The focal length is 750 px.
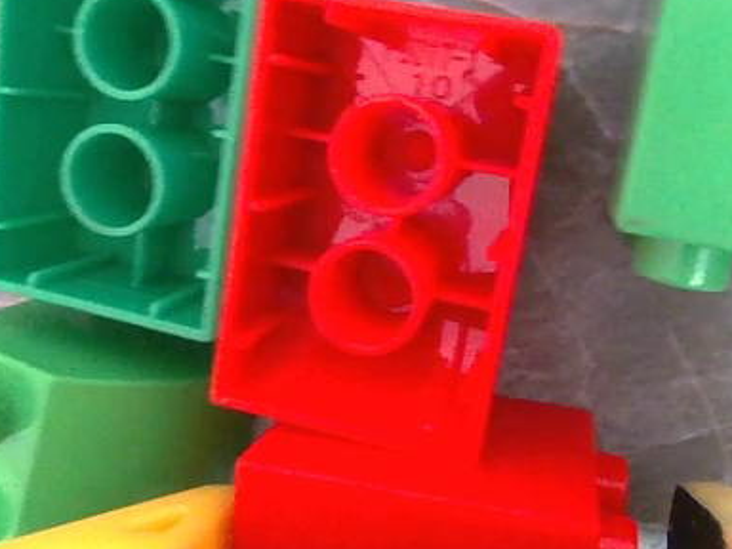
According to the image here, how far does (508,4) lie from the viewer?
9.5 cm

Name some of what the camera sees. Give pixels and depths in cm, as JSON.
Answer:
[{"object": "long green brick", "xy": [124, 56], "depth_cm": 9.3}, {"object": "smaller green brick", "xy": [20, 437], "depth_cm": 9.1}]

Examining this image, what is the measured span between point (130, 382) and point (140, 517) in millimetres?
16

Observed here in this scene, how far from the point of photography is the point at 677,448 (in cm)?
10.0

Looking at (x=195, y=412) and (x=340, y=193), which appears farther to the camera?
(x=195, y=412)

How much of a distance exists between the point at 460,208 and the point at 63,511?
0.061 metres

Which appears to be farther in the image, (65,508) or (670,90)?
(65,508)

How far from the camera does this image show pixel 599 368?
0.100m

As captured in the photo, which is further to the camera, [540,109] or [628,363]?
[628,363]

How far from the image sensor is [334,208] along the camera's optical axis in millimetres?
84

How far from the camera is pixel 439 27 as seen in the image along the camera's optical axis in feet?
0.238

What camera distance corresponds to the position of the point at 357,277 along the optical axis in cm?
8.4

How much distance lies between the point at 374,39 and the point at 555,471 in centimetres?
5.0

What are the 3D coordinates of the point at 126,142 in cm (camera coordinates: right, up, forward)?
(-2.9, 1.7, 9.5)

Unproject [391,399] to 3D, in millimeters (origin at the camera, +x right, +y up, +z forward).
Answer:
(3, -14, 83)

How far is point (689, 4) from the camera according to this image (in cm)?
6.2

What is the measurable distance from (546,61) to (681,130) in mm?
13

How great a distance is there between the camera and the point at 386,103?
73mm
